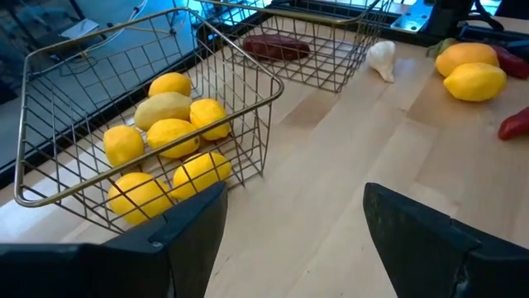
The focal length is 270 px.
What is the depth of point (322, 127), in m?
0.375
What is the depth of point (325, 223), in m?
0.280
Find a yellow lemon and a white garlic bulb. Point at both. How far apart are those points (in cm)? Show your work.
Yellow lemon: at (150, 191), depth ≈ 27.6 cm
White garlic bulb: at (381, 52), depth ≈ 42.4 cm
Gap across the image ≈ 36.3 cm
Depth gap = 42.4 - 27.6 = 14.8 cm
Distance = sqrt(gap across the image^2 + depth gap^2) = sqrt(36.3^2 + 14.8^2) = 39.2 cm
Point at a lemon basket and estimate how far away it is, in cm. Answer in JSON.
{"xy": [94, 168], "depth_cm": 36.8}
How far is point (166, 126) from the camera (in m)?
0.329
